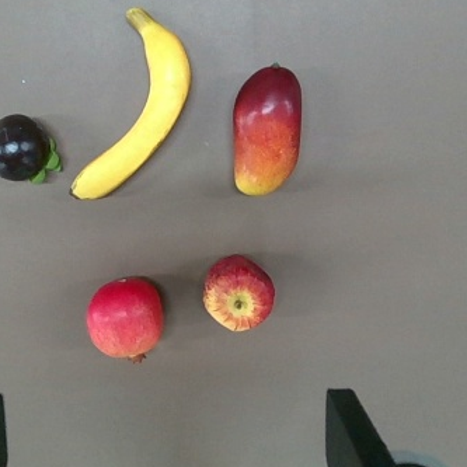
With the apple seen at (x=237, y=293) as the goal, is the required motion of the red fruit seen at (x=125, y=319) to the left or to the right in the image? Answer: right
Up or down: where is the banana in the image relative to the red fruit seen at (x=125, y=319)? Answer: up
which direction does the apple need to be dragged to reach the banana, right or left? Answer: left
